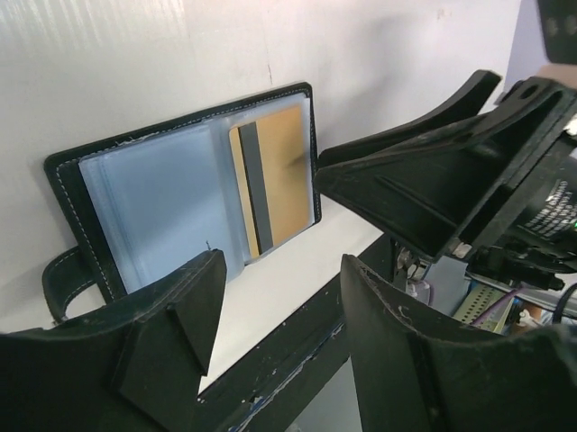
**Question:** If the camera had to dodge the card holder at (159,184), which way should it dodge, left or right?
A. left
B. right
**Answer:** B

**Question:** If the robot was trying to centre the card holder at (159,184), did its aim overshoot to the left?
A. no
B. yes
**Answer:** A

